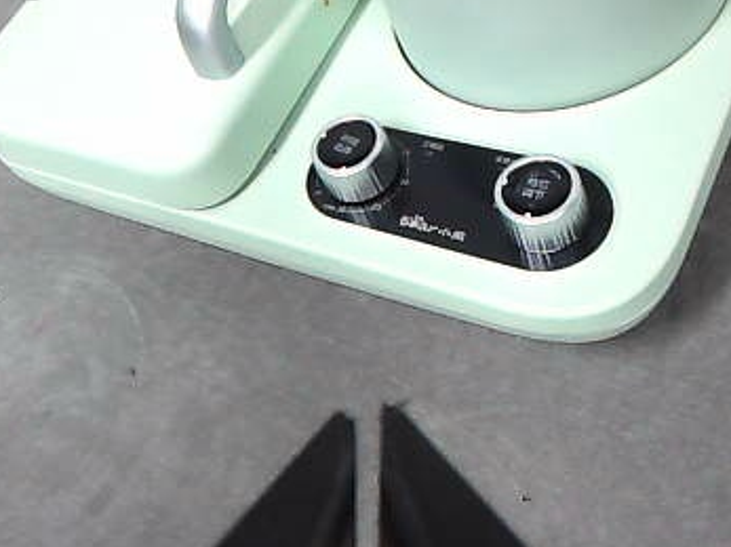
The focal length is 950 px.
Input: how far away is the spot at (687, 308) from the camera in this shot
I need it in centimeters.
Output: The spot at (687, 308) sits about 39.1cm away.
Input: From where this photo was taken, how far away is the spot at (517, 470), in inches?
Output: The spot at (517, 470) sits about 14.9in away.
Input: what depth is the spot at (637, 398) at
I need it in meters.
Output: Estimated at 0.379m.
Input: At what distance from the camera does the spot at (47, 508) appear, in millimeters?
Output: 441mm from the camera.
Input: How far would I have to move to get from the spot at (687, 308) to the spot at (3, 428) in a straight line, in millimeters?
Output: Looks like 325mm.
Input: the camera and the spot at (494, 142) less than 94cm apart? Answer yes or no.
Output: Yes
